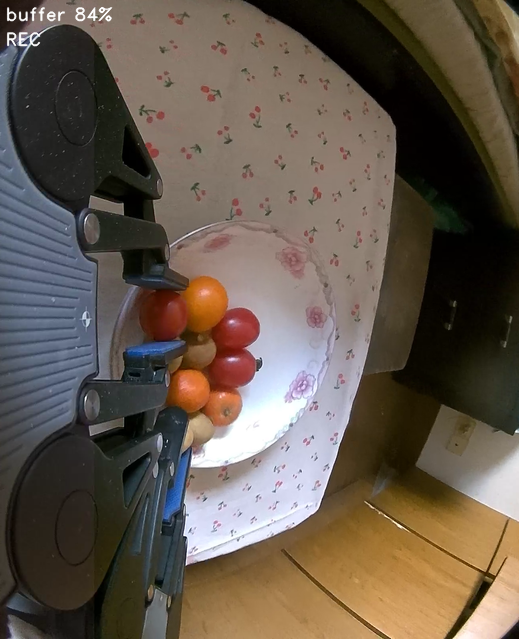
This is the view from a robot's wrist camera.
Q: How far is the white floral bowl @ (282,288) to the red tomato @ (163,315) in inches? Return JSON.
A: {"result_in": 4.8}
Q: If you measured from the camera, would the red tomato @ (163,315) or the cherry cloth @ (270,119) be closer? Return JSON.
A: {"result": "red tomato"}
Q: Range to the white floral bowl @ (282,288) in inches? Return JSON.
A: {"result_in": 9.5}
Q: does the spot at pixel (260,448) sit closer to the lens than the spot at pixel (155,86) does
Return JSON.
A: {"result": false}
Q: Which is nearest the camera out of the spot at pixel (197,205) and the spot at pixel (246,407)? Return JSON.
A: {"result": "spot at pixel (197,205)"}
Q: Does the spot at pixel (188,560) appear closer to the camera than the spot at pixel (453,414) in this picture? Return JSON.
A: {"result": true}
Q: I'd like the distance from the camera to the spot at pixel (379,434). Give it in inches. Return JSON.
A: {"result_in": 41.7}
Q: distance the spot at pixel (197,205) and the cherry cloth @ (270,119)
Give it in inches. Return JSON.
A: {"result_in": 4.0}
